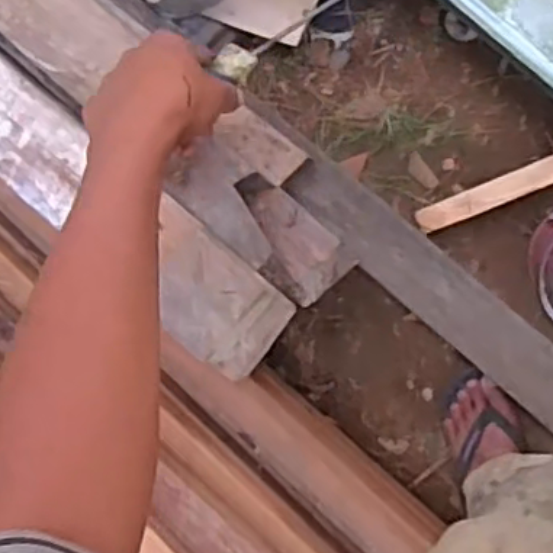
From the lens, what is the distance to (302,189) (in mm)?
1229

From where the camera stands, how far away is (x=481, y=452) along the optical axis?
4.180ft

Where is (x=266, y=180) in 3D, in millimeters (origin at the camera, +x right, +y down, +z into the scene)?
(-13, -127, 1128)

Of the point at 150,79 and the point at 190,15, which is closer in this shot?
the point at 150,79

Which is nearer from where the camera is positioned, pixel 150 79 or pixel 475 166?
pixel 150 79

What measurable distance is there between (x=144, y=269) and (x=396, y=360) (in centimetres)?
88.0

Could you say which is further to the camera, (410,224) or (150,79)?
(410,224)

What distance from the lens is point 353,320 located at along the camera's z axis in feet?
4.364

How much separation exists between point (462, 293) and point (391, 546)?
0.348m

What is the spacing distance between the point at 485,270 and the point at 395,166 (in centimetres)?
20.2

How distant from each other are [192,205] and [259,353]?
195mm

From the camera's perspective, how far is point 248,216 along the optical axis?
105.4cm

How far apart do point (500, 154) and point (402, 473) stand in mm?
492

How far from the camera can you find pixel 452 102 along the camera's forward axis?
1.295 m

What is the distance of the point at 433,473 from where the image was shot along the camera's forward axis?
1329 mm

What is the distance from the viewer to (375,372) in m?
1.323

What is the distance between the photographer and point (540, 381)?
1205mm

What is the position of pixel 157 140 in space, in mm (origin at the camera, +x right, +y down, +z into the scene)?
(-69, -80, 496)

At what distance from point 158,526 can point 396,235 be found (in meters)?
0.489

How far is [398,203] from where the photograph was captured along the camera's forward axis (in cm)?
130.1

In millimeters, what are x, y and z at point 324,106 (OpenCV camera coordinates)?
(75, -265, 1326)
